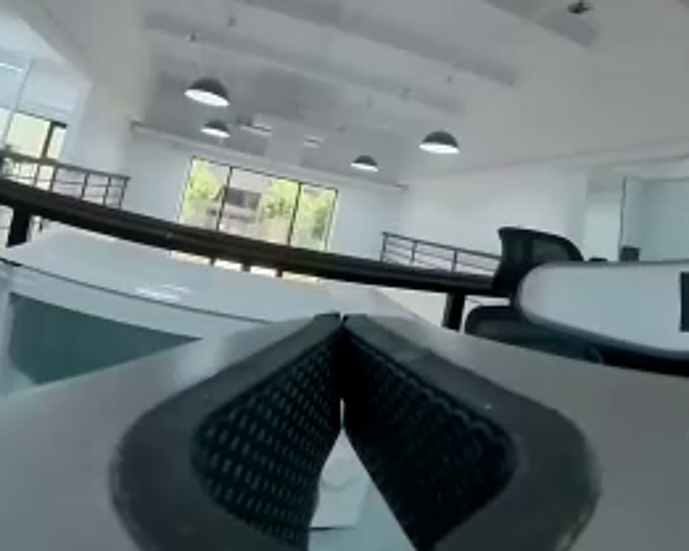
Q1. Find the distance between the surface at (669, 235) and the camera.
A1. ~459 cm.

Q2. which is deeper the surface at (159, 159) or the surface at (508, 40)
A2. The surface at (159, 159).

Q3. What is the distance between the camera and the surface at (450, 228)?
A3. ~555 cm.

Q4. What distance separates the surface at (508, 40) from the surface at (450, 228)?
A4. ~266 cm.

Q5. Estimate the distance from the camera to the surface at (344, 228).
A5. ~590 cm.

